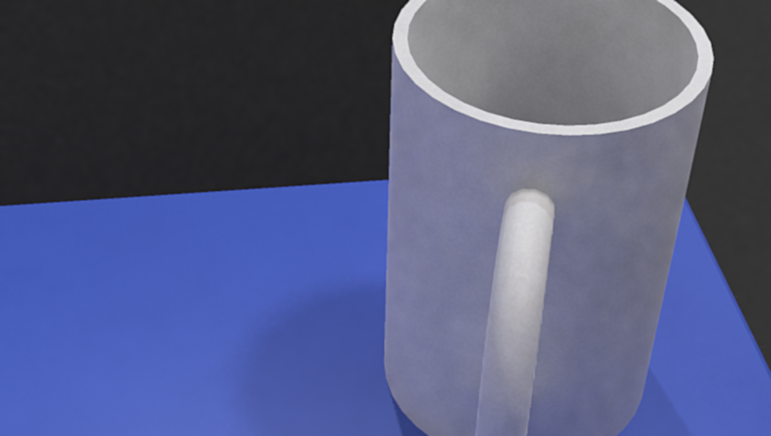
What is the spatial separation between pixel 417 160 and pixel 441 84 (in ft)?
0.134

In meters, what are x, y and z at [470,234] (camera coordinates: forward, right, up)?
(0.270, 0.018, -0.003)

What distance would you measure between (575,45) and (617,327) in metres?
0.068

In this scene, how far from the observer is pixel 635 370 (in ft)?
1.005

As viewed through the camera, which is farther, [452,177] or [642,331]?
[642,331]

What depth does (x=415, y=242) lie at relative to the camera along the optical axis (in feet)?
0.934

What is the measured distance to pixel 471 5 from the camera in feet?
0.979

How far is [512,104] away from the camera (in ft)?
1.052

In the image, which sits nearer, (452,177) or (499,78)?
(452,177)

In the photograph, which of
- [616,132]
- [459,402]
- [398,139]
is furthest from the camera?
[459,402]

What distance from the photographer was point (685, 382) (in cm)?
33.2

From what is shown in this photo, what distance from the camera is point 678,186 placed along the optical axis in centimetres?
27.4

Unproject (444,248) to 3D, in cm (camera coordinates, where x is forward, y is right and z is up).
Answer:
(27.7, 1.2, -0.6)

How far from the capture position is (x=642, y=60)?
298mm

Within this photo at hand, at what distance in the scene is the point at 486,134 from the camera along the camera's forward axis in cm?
25.3

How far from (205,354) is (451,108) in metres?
0.116

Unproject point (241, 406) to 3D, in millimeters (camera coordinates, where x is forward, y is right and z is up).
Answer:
(323, -36, -47)

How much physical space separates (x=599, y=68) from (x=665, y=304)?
0.258 feet

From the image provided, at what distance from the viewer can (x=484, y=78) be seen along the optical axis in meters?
0.314

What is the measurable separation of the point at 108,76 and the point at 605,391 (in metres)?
0.353

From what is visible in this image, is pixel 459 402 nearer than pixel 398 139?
No

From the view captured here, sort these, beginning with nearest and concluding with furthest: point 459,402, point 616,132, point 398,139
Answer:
1. point 616,132
2. point 398,139
3. point 459,402

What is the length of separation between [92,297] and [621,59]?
6.06 inches
